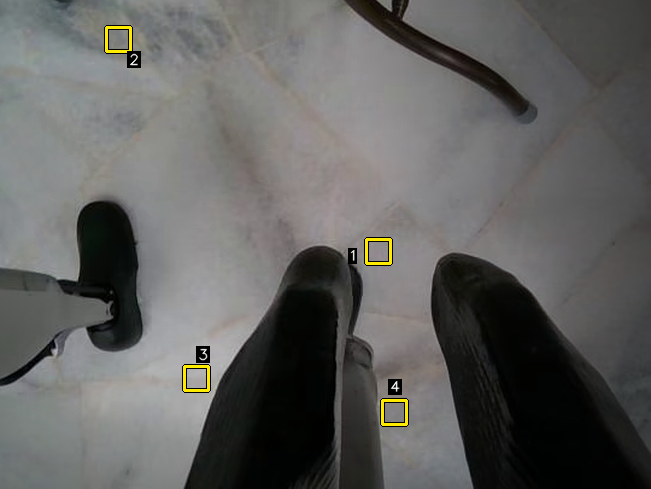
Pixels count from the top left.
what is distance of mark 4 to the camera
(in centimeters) About 66.0 centimetres.
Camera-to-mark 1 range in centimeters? About 65.4 centimetres.
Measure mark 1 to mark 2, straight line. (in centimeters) About 45.1 centimetres.
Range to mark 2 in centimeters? About 65.9 centimetres.
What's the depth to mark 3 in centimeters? About 67.4 centimetres.
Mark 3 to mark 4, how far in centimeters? About 27.2 centimetres.
